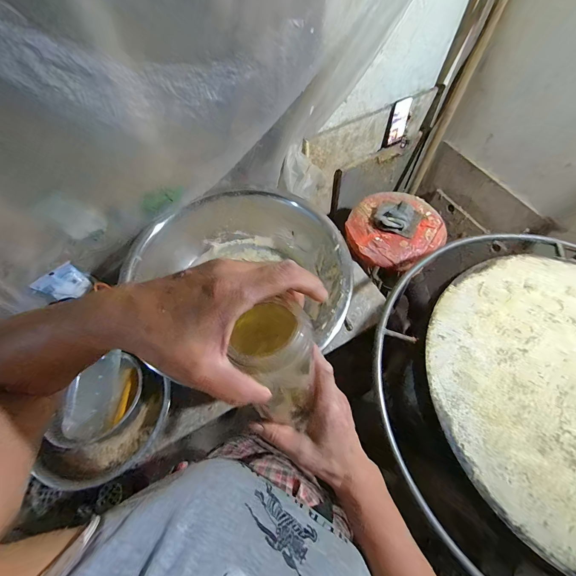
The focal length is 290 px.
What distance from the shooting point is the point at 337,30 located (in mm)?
654

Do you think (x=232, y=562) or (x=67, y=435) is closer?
(x=232, y=562)

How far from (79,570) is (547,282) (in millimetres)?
924

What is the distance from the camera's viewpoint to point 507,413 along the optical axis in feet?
1.799

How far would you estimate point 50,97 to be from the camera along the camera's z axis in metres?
0.533

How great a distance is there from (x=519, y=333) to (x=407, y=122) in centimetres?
82.4

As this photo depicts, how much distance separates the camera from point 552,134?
34.26 inches

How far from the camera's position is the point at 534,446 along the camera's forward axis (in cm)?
52.3

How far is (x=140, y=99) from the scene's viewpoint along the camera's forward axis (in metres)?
0.606

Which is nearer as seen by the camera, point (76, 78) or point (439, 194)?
point (76, 78)

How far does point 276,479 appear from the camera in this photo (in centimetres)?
43.7

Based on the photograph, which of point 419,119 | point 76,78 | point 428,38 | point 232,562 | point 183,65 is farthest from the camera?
point 419,119

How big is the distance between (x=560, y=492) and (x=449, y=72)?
1.218 meters

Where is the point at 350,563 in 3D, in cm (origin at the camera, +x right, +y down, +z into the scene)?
(5.6, 24.6, 25.6)

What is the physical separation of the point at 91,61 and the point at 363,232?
76.7 cm

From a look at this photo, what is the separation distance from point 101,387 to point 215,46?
2.628 feet

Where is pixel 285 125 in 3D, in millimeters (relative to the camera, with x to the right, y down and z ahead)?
(-6, -448, 788)

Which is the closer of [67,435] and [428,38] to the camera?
[67,435]

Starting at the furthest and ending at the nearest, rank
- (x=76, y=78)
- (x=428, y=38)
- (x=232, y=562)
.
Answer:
(x=428, y=38), (x=76, y=78), (x=232, y=562)

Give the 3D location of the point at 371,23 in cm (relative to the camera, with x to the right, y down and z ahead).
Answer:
(19.7, -62.7, 67.8)

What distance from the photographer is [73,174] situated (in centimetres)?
72.1

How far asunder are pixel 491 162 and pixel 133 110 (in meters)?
1.157

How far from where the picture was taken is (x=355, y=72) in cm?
76.2
